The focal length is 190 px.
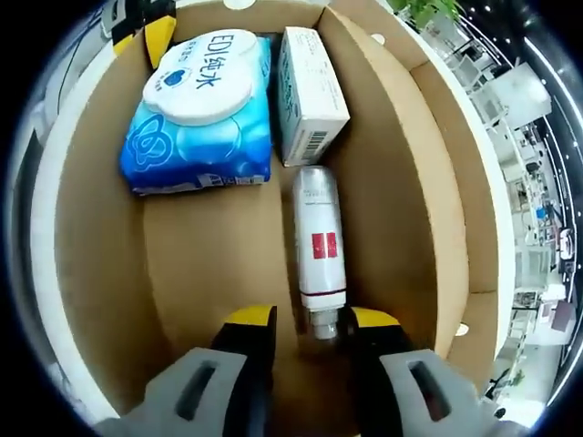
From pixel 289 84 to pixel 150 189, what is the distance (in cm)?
11.2

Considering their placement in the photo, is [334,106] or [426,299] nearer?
[426,299]

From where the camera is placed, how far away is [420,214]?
0.069 metres

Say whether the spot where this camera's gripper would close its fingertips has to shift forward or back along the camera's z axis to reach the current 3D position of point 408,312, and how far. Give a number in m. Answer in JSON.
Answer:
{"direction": "back", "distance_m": 0.052}

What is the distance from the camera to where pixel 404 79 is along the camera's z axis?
132mm

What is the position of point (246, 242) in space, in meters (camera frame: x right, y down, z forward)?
(-0.041, 0.014, 0.127)

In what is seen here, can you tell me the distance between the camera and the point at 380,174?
87 mm

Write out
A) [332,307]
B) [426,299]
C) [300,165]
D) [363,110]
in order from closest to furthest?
[426,299] < [363,110] < [332,307] < [300,165]

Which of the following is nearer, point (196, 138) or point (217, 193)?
point (196, 138)

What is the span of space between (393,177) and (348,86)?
0.218ft

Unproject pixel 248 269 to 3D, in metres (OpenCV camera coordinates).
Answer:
(-0.040, 0.032, 0.125)

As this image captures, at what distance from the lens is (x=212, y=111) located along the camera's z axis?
74 millimetres

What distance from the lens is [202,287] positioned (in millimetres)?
113

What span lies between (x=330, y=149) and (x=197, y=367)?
14.1 centimetres

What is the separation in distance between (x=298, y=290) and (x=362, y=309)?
0.050 metres

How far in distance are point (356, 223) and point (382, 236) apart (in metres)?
0.021

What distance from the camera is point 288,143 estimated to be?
0.115m

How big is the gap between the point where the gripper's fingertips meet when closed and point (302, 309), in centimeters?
1.7

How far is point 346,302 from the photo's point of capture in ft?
0.397

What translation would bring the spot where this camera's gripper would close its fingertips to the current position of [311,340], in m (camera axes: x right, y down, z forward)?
(-0.008, 0.036, 0.001)

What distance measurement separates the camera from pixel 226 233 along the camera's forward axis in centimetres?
12.4

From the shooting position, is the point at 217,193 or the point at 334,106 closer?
the point at 334,106

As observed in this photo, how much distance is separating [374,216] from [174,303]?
142 millimetres

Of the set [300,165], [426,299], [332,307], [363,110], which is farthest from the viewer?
[300,165]

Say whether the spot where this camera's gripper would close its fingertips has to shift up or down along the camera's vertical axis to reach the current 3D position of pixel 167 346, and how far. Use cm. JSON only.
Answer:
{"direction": "down", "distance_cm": 3.8}

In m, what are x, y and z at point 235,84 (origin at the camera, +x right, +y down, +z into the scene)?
(-0.039, -0.075, 0.079)

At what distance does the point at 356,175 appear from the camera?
0.341ft
